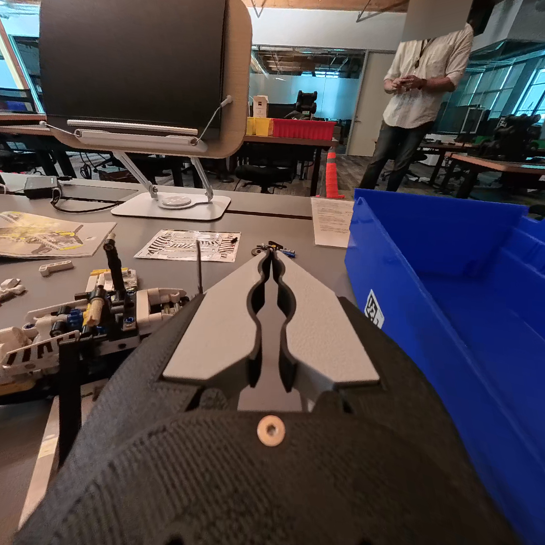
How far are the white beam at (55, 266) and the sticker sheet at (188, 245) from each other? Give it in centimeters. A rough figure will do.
about 17 centimeters
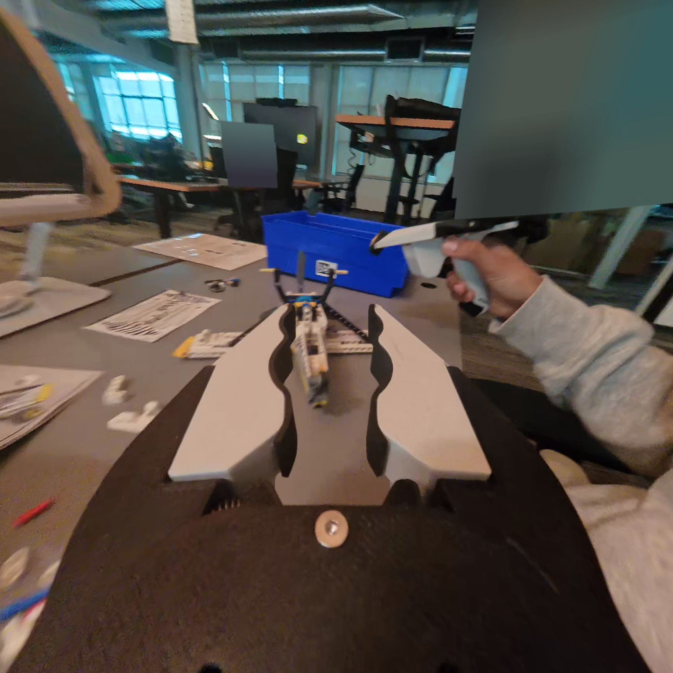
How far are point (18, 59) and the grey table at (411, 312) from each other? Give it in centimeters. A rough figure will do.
about 59 centimeters
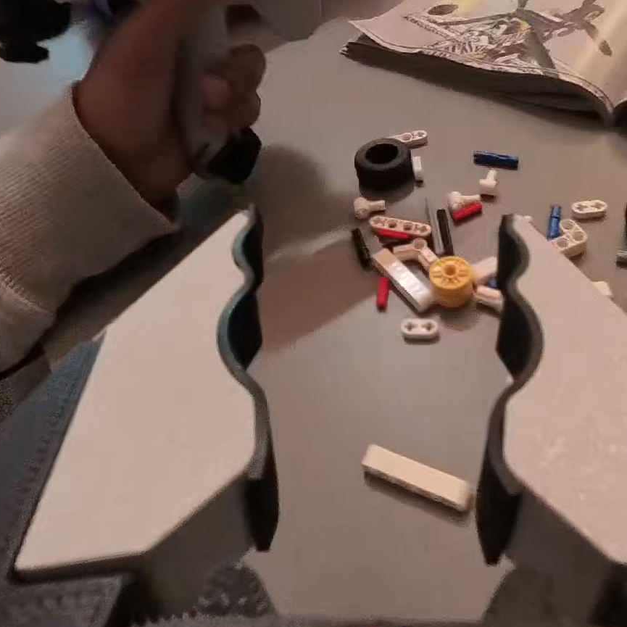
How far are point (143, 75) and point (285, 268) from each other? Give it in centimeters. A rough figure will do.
about 11 centimeters
